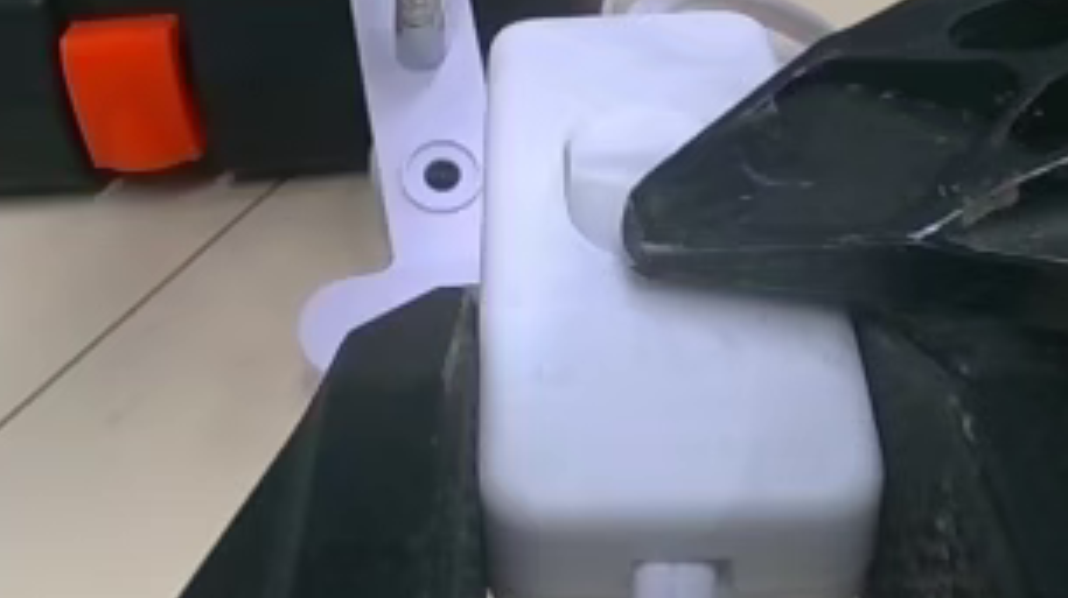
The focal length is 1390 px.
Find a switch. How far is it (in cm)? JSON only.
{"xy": [663, 302], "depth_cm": 8.8}
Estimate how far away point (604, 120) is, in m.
0.09
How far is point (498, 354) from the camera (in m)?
0.09
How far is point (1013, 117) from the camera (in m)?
0.09
